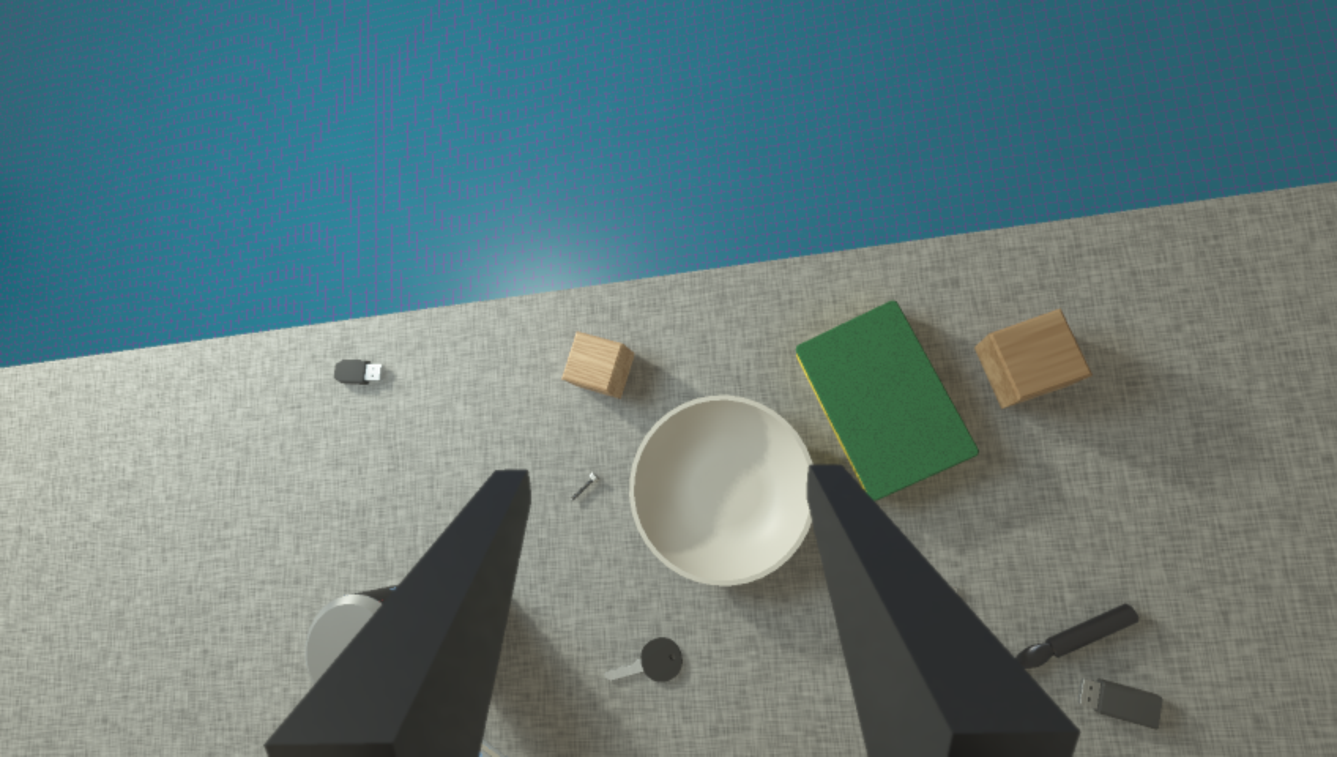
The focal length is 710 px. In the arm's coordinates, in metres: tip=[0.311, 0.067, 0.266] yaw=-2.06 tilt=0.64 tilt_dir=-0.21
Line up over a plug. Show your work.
Plug: at (1121, 702)
Going straight down, the gripper lands at: (763, 493)
Gap right in the image ≈ 0.191 m
Gap up in the image ≈ -0.117 m
Image right, in the arm's axes = (cos(yaw), sin(yaw)) = (cos(-2.06), sin(-2.06)) = (-0.470, -0.883)
Image up, in the arm's axes = (-sin(yaw), cos(yaw)) = (0.883, -0.470)
Move = gap right × image right + gap up × image up = 0.191 × (-0.470, -0.883) + (-0.117) × (0.883, -0.470) = (-0.193, -0.114) m
Target = tip + move = (0.311, 0.067) + (-0.193, -0.114) = (0.118, -0.047) m
Distance to move = √((-0.193)² + (-0.114)²) = 0.224 m
Already lined up (within 0.02 m)? 0.224 ≥ 0.02, so no
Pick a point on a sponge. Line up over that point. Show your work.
Sponge: at (885, 401)
Going straight down, the gripper lands at: (763, 493)
Gap right in the image ≈ 0.077 m
Gap up in the image ≈ 0.052 m
Image right, in the arm's axes = (cos(yaw), sin(yaw)) = (cos(-2.06), sin(-2.06)) = (-0.470, -0.883)
Image up, in the arm's axes = (-sin(yaw), cos(yaw)) = (0.883, -0.470)
Move = gap right × image right + gap up × image up = 0.077 × (-0.470, -0.883) + 0.052 × (0.883, -0.470) = (0.010, -0.092) m
Target = tip + move = (0.311, 0.067) + (0.010, -0.092) = (0.321, -0.025) m
Distance to move = √(0.010² + (-0.092)²) = 0.093 m
Already lined up (within 0.02 m)? 0.093 ≥ 0.02, so no
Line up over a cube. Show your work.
Cube: at (598, 365)
Going straight down, the gripper lands at: (763, 493)
Gap right in the image ≈ -0.100 m
Gap up in the image ≈ 0.083 m
Image right, in the arm's axes = (cos(yaw), sin(yaw)) = (cos(-2.06), sin(-2.06)) = (-0.470, -0.883)
Image up, in the arm's axes = (-sin(yaw), cos(yaw)) = (0.883, -0.470)
Move = gap right × image right + gap up × image up = -0.100 × (-0.470, -0.883) + 0.083 × (0.883, -0.470) = (0.120, 0.049) m
Target = tip + move = (0.311, 0.067) + (0.120, 0.049) = (0.431, 0.116) m
Distance to move = √(0.120² + 0.049²) = 0.130 m
Already lined up (within 0.02 m)? 0.130 ≥ 0.02, so no
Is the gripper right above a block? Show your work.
Block: at (1031, 358)
Going straight down, the gripper lands at: (763, 493)
Gap right in the image ≈ 0.155 m
Gap up in the image ≈ 0.071 m
Image right, in the arm's axes = (cos(yaw), sin(yaw)) = (cos(-2.06), sin(-2.06)) = (-0.470, -0.883)
Image up, in the arm's axes = (-sin(yaw), cos(yaw)) = (0.883, -0.470)
Move = gap right × image right + gap up × image up = 0.155 × (-0.470, -0.883) + 0.071 × (0.883, -0.470) = (-0.010, -0.170) m
Target = tip + move = (0.311, 0.067) + (-0.010, -0.170) = (0.301, -0.103) m
Distance to move = √((-0.010)² + (-0.170)²) = 0.170 m
Lined up (within 0.02 m)? 0.170 ≥ 0.02, so no
